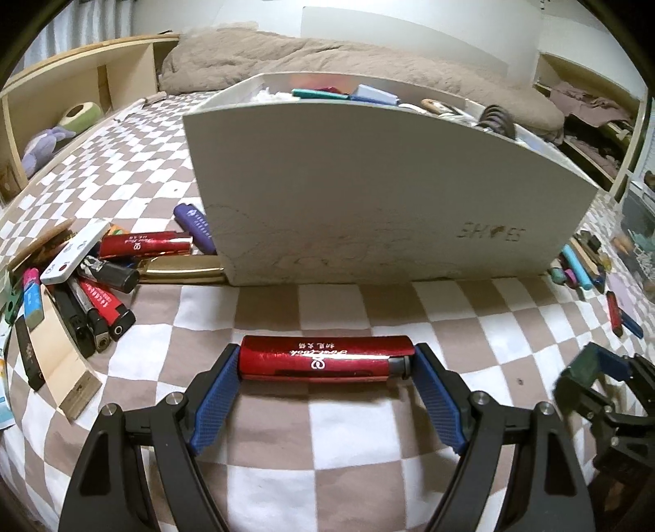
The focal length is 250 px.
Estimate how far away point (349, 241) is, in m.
0.139
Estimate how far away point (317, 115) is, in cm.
8.3
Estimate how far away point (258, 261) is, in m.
0.145
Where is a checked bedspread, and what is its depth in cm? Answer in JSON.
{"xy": [352, 426], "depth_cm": 10.1}
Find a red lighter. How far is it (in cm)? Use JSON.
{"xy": [326, 359], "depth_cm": 10.4}
